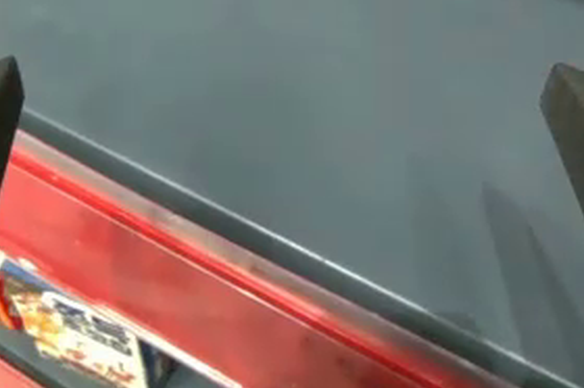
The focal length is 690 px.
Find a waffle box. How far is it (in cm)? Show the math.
Location: (82, 336)
Edges: (5, 295), (161, 384)
Apparent span = √((161 - 5)² + (384 - 295)²) = 180 px
True span ≈ 13.5 cm
Distance = focal length · true span / apparent span = 690 · 13.5 / 180 = 51.8 cm
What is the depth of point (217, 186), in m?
0.210
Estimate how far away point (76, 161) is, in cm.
21.4
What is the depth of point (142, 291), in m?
0.206
